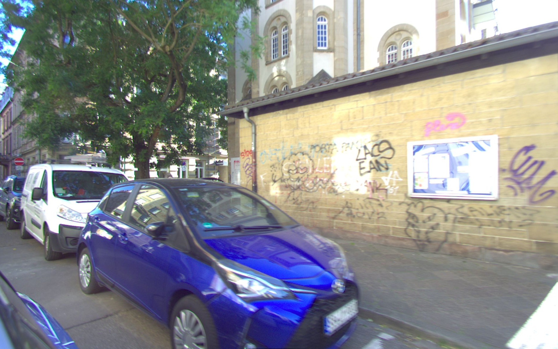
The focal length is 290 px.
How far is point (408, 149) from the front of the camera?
5.58 m

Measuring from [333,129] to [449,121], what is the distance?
2.33 metres

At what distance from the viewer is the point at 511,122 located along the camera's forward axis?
4593 mm

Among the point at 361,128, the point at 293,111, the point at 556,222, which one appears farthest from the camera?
the point at 293,111

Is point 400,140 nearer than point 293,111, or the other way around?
point 400,140

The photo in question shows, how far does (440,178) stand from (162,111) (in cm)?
916

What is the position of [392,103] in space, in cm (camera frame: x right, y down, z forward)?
(234, -135, 577)

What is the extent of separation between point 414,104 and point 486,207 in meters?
2.12

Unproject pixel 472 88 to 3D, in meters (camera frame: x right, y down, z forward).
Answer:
(3.35, -1.40, 4.90)

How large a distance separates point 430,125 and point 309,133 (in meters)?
2.69

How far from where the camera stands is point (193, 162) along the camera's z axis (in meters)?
31.8

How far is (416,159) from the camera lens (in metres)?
5.39

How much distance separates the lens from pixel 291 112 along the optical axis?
7.49 metres

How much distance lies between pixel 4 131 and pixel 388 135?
54.8 m

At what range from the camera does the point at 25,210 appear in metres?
6.93

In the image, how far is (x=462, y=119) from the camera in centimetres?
500

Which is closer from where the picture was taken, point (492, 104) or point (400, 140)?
point (492, 104)

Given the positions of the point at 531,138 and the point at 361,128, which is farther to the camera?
the point at 361,128

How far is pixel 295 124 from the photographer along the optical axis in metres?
7.35

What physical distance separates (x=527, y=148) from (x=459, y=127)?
98cm

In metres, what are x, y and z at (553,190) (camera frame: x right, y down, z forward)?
(4.10, 0.24, 4.25)

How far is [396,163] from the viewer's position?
18.8 ft

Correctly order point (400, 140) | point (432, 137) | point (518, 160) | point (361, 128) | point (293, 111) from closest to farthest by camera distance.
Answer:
1. point (518, 160)
2. point (432, 137)
3. point (400, 140)
4. point (361, 128)
5. point (293, 111)
